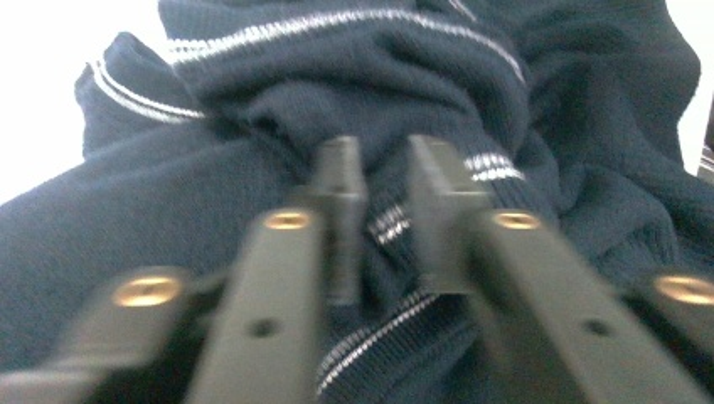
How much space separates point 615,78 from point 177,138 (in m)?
0.22

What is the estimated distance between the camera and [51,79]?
0.20m

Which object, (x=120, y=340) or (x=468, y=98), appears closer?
(x=120, y=340)

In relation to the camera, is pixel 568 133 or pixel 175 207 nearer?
pixel 175 207

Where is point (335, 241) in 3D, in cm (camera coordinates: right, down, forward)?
(-0.5, 1.0, 9.1)

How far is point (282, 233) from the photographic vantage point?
76 millimetres

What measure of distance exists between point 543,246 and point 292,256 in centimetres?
4.9

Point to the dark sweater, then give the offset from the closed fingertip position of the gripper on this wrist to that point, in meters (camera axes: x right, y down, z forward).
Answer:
[337, 93], offset (-0.011, -0.030, 0.008)

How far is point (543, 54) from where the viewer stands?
208 millimetres

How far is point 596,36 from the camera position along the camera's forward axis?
209mm

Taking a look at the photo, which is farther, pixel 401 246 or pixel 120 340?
pixel 401 246

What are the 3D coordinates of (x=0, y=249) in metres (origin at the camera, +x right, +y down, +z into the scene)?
(-0.103, 0.014, 0.105)

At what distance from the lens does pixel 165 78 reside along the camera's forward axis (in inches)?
5.94

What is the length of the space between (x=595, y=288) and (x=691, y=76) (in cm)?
22.7

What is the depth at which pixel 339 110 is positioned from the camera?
0.11 meters

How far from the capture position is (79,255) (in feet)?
0.35

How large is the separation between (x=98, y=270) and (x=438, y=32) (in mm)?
129

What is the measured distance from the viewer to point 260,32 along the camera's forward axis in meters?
0.11
